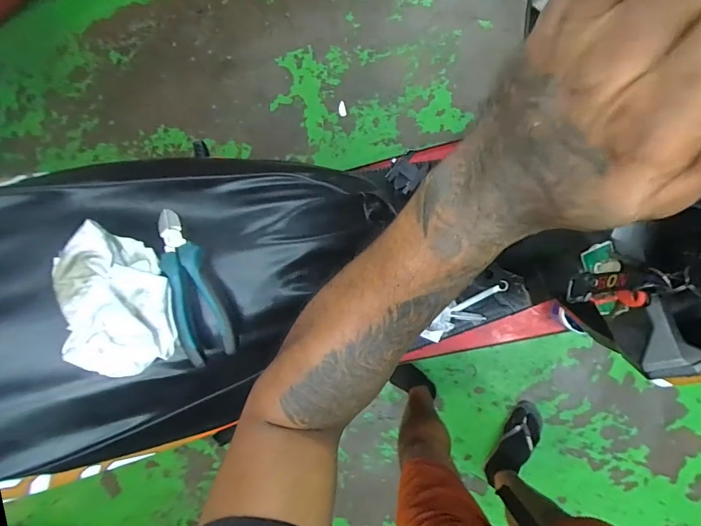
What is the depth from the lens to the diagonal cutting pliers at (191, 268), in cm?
37.4
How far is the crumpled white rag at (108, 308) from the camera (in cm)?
37.0
